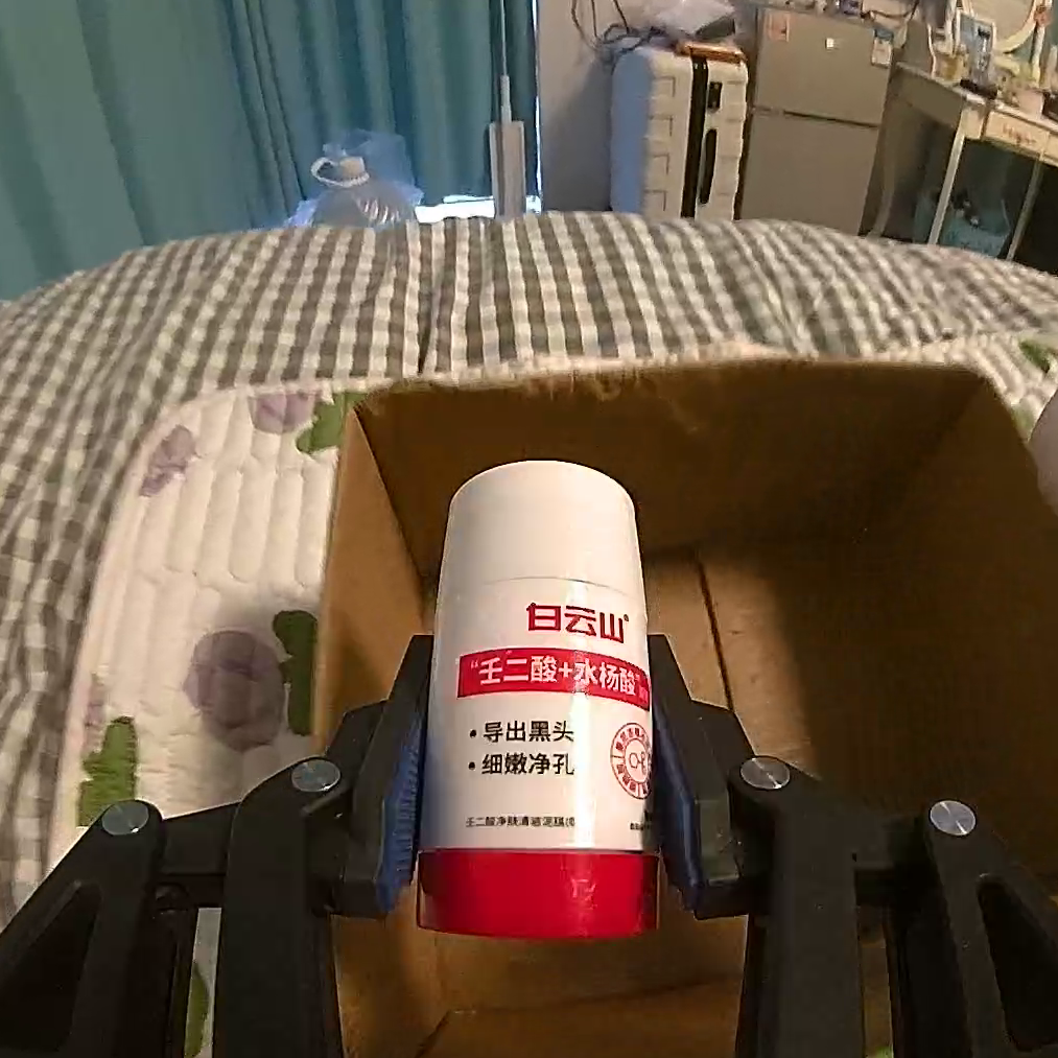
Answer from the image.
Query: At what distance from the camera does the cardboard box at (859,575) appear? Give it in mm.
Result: 259 millimetres
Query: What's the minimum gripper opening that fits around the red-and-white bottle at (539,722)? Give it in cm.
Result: 3.1 centimetres
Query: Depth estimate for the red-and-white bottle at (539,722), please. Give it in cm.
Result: 7.9 centimetres
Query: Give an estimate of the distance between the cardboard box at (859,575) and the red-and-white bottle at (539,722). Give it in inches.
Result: 9.1 inches
